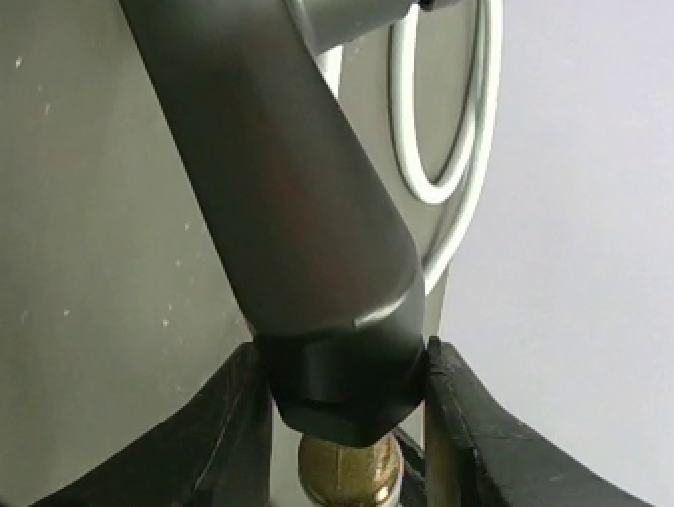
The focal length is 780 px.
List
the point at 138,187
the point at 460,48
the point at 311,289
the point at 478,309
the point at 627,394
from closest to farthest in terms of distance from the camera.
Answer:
1. the point at 311,289
2. the point at 138,187
3. the point at 460,48
4. the point at 627,394
5. the point at 478,309

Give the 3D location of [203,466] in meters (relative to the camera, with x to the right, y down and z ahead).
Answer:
(-0.015, 0.024, 0.089)

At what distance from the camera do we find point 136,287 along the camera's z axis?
26.3 cm

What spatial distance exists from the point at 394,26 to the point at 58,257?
304 mm

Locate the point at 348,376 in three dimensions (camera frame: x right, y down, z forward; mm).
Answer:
(2, 20, 124)

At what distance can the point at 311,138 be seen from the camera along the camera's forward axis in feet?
0.405

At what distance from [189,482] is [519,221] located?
0.711 m

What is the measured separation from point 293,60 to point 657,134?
69.2 centimetres

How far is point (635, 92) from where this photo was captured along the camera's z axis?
29.62 inches

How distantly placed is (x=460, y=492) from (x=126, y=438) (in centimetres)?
20.7

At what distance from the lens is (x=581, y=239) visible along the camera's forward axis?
74.2 centimetres

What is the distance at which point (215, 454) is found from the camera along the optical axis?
0.092 m

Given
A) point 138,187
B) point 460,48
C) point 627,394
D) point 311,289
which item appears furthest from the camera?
point 627,394

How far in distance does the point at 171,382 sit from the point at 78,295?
7.0cm

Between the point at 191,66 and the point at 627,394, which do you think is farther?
the point at 627,394

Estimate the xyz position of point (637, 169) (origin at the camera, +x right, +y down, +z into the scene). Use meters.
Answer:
(0.287, -0.080, 0.738)

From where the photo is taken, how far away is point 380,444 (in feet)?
0.507

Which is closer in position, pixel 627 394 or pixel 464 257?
pixel 627 394

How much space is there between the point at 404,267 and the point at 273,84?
3.5 cm

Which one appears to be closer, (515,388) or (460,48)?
(460,48)

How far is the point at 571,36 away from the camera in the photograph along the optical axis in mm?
785

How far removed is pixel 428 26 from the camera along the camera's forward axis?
553 mm

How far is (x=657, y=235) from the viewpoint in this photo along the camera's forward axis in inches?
28.35
